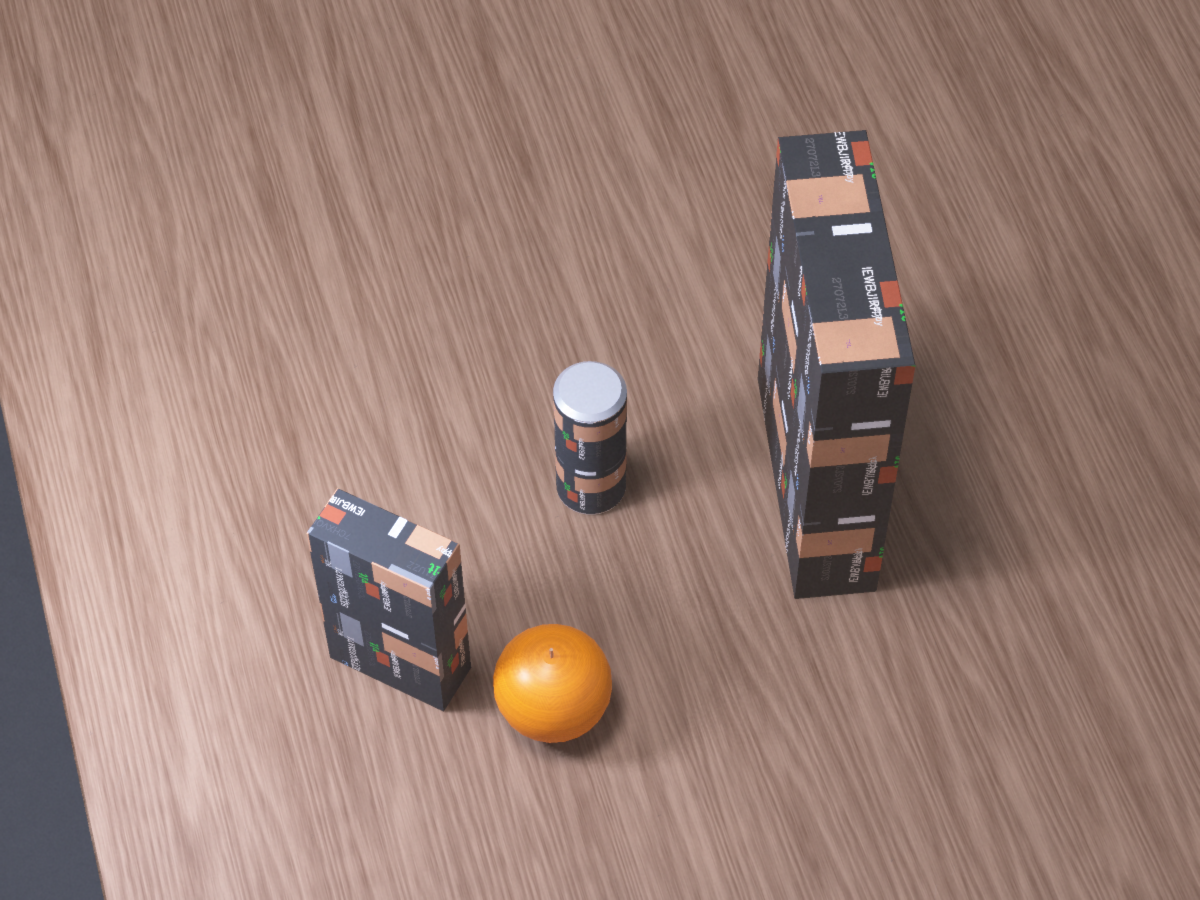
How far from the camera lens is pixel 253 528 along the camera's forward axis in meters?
1.948

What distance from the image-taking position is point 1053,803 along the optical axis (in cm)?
182.2

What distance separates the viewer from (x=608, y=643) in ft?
6.212

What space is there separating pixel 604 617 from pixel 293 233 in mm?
439

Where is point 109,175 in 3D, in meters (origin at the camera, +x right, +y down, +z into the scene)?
(-0.406, -0.227, 2.136)

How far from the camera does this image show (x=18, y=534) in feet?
10.030

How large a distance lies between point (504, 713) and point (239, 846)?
20.7cm

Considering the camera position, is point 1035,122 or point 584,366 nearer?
point 584,366

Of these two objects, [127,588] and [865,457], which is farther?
[127,588]

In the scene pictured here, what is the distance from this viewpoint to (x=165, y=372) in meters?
2.027

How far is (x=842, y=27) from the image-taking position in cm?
222.4

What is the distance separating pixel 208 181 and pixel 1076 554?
770mm

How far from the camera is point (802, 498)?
71.52 inches

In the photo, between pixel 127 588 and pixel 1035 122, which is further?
pixel 1035 122

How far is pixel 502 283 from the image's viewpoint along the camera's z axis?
2.074 m

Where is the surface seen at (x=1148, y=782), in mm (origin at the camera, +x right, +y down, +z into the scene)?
(389, 236, 1831)

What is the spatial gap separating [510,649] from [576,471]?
158 millimetres
